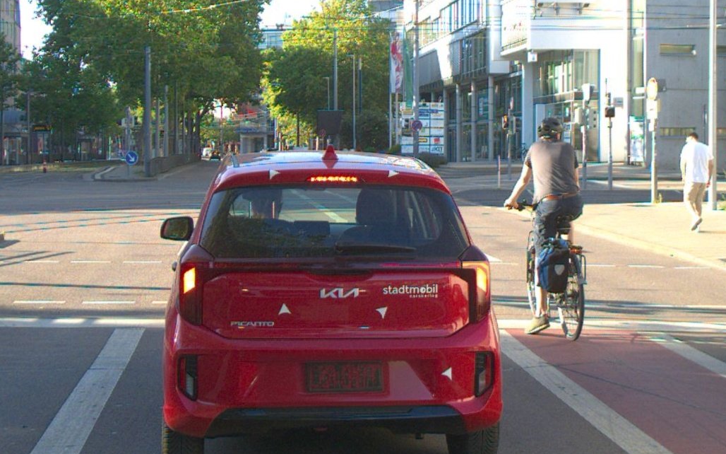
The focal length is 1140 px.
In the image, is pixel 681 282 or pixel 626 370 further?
pixel 681 282

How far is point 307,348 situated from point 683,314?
6.96m

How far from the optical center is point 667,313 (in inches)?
440

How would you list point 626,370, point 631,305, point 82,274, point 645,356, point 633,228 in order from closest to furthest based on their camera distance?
point 626,370, point 645,356, point 631,305, point 82,274, point 633,228

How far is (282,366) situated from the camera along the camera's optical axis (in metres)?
5.13

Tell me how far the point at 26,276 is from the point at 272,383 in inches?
353

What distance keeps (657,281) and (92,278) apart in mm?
6719

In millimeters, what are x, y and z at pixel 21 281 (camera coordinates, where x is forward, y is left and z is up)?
(13033, 3897, -590)

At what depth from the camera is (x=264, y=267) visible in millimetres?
4831

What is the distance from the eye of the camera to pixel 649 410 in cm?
695

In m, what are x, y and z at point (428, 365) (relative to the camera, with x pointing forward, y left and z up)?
(5.16, -0.29, -0.59)

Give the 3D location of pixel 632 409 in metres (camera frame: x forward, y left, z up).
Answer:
(7.01, -1.63, -1.05)

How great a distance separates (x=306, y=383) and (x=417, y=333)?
21.8 inches

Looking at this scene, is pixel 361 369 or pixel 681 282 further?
pixel 681 282

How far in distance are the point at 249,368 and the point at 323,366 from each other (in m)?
0.33

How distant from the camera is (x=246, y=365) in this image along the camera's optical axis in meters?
5.05

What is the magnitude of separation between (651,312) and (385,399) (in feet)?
21.8

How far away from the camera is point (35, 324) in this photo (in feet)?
32.5

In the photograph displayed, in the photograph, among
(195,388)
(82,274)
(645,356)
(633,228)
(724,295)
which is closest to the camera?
(195,388)

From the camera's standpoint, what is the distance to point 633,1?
209ft

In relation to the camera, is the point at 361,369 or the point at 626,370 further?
the point at 626,370

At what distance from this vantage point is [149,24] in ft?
208

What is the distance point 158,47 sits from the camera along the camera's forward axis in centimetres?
6272
